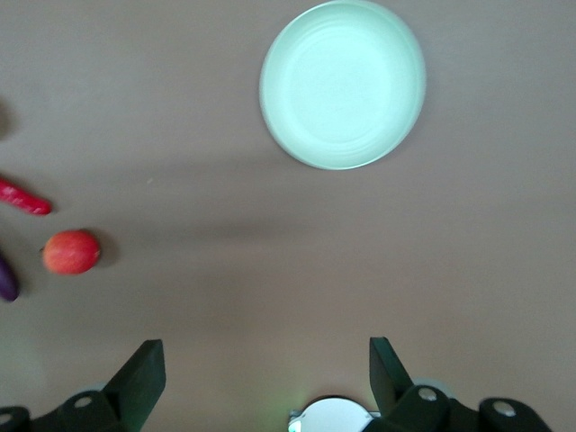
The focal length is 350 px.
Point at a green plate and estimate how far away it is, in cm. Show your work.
Location: (341, 83)
Edge pixels: (259, 85), (426, 85)
Size in the image = 426 - 259 = 167 px
Real size: about 23.7 cm
Distance from the camera = focal length * real size / size in the image = 350 * 23.7 / 167 = 49.7 cm
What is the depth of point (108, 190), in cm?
59.1
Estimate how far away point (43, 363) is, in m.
0.725
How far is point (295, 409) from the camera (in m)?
0.703
